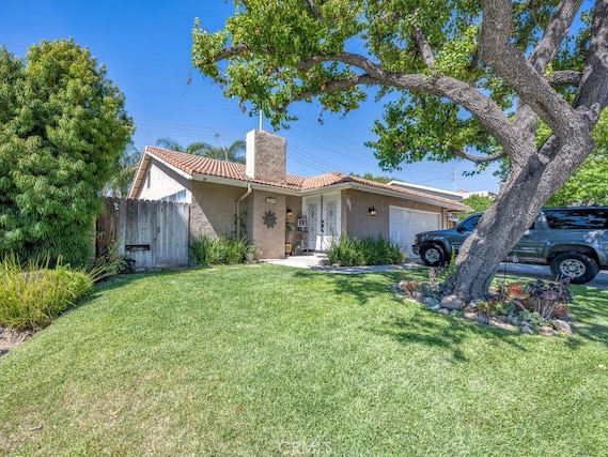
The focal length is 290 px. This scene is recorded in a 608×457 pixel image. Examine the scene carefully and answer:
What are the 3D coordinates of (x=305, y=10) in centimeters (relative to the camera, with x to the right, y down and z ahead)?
(2, -429, 574)

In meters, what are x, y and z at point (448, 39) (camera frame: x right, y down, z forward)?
(3.83, -5.03, 7.84)

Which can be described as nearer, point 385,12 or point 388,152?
point 385,12

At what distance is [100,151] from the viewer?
7.06 m

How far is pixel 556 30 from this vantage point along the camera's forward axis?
499cm

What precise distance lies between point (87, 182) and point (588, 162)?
2078 cm

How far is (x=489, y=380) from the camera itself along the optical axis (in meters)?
2.78

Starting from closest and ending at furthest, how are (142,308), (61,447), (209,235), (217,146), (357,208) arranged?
(61,447) → (142,308) → (209,235) → (357,208) → (217,146)

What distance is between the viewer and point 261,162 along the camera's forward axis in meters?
11.7

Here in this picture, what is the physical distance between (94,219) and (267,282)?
4862 mm

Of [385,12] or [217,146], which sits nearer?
[385,12]

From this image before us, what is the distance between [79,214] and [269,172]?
682 cm

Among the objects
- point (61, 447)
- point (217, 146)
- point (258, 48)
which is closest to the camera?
point (61, 447)

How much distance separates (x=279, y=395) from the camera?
2495mm

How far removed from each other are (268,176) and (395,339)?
9.35 metres

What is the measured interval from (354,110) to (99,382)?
828 centimetres

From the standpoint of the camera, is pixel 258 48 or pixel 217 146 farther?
pixel 217 146

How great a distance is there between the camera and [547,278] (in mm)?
8730

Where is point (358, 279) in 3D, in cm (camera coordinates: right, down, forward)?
(128, 121, 690)

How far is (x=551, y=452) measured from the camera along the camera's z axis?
6.63ft

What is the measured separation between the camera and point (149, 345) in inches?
133

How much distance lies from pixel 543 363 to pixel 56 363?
5162 millimetres

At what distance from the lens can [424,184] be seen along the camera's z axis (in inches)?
1107
